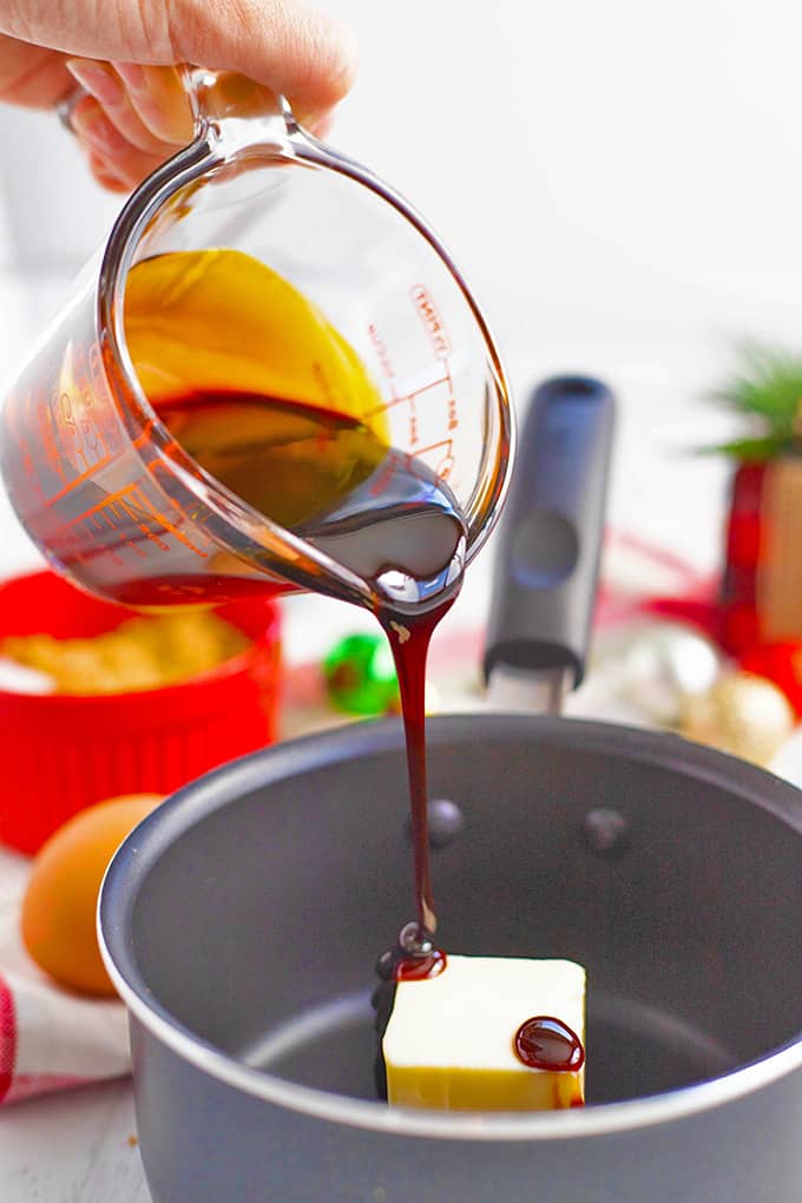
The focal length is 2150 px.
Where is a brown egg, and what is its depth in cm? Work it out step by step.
Position in the image: (77, 891)
Opposite edges: (51, 974), (109, 799)
Apparent size = sqrt((109 - 51)**2 + (974 - 799)**2) = 184 px
Actual size ~ 4.6 cm
Depth = focal length * actual size / apparent size = 2150 * 4.6 / 184 = 53.8 cm
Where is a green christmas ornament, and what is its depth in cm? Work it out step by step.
Position in the image: (361, 675)
Opposite edges: (352, 636), (370, 714)
Apparent size = sqrt((370 - 352)**2 + (714 - 636)**2) = 80 px
Actual size ~ 2.5 cm
Depth = focal length * actual size / apparent size = 2150 * 2.5 / 80 = 67.2 cm
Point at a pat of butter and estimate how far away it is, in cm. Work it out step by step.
Position in the image: (480, 1034)
Opposite edges: (386, 1062), (583, 1008)
Apparent size = sqrt((583 - 386)**2 + (1062 - 1008)**2) = 204 px
Actual size ~ 4.4 cm
Depth = focal length * actual size / apparent size = 2150 * 4.4 / 204 = 46.4 cm
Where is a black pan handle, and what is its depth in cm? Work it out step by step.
Position in the image: (552, 531)
Opposite edges: (531, 668), (576, 376)
Apparent size = sqrt((576 - 531)**2 + (668 - 376)**2) = 295 px
Actual size ~ 8.3 cm
Depth = focal length * actual size / apparent size = 2150 * 8.3 / 295 = 60.5 cm
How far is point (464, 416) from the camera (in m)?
0.521
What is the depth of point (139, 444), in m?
0.436
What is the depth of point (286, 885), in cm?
51.0
